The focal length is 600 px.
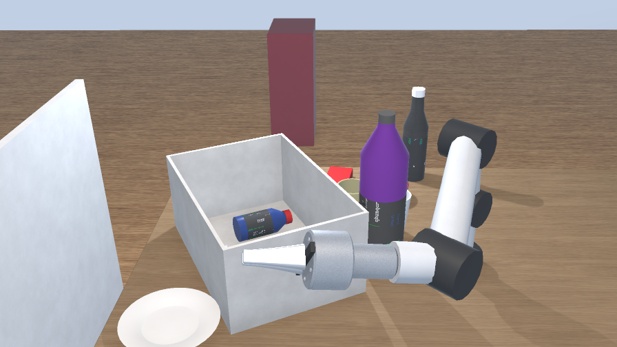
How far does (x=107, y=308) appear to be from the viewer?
165.2 cm

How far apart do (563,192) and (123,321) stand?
102.7 centimetres

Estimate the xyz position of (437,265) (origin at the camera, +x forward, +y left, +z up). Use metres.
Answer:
(0.748, -0.162, -0.115)

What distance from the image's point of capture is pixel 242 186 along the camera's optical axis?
1330 millimetres

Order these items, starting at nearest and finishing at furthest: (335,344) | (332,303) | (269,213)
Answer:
(335,344) < (332,303) < (269,213)

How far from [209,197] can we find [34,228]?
0.367 meters

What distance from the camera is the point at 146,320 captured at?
1.026 meters

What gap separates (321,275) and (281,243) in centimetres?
26.1

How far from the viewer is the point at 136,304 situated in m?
1.048

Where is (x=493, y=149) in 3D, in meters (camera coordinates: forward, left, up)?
(1.035, -0.321, 0.041)

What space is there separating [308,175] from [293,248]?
49.8 cm

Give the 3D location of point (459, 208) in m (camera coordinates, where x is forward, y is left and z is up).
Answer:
(0.840, -0.213, -0.049)

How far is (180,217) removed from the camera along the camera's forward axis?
3.988ft

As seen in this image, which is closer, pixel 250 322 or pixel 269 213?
pixel 250 322

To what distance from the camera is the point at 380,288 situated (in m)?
1.104

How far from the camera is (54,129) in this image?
1330 millimetres

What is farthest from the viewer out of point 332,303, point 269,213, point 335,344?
point 269,213

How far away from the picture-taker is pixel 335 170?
1483 millimetres

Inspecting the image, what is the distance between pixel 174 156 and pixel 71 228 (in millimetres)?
388

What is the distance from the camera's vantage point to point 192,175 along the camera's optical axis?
1265 mm

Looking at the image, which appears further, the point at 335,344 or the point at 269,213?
the point at 269,213

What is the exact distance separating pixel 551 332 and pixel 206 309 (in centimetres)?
58.6
